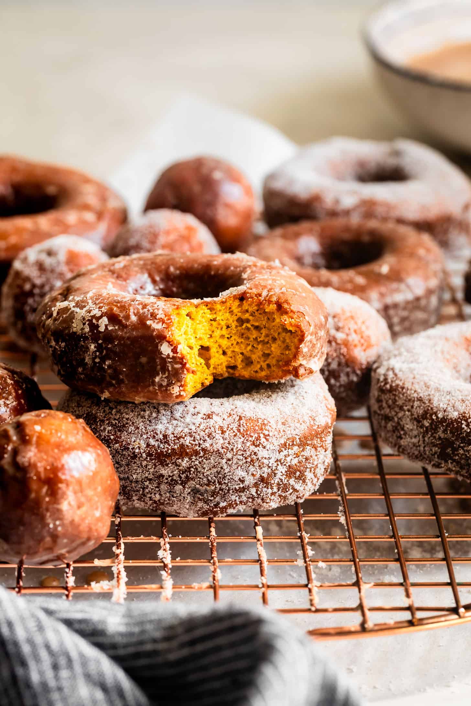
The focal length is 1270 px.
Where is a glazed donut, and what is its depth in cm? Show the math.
Pixel: (180, 325)
Opposite edges: (39, 331), (325, 318)
Size in pixels = √((325 − 39)² + (331 − 318)²) = 286 px
Real size ≈ 8.4 cm
Depth = focal length × real size / size in pixels = 1270 × 8.4 / 286 = 37.3 cm
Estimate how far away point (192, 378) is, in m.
0.370
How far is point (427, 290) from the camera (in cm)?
47.4
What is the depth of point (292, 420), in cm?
37.7
